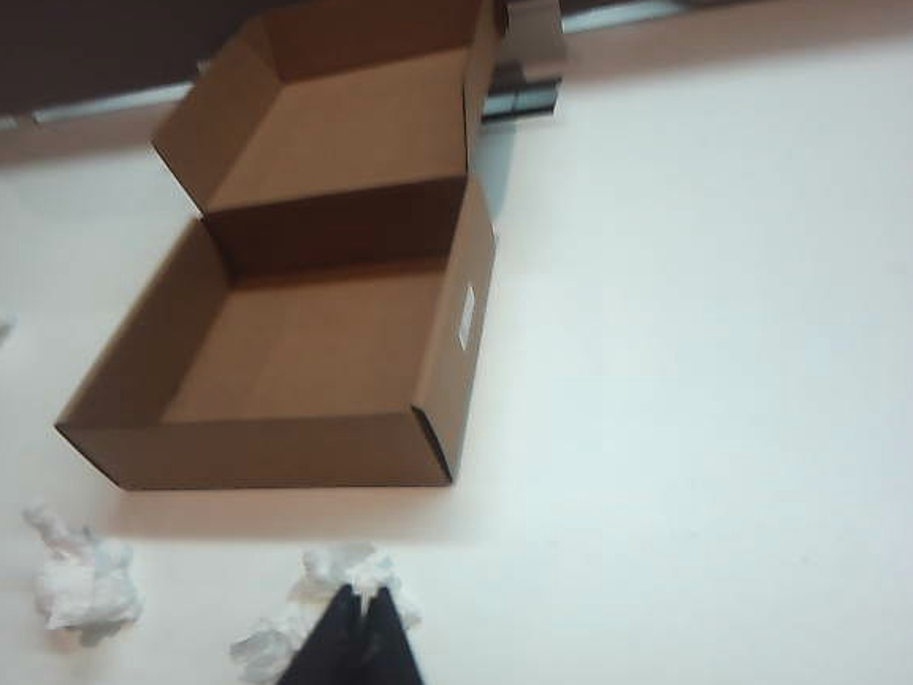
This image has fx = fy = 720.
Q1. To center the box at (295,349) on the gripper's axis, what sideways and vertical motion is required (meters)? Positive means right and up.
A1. [-0.087, -0.167]

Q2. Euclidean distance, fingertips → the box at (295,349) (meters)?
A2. 0.375

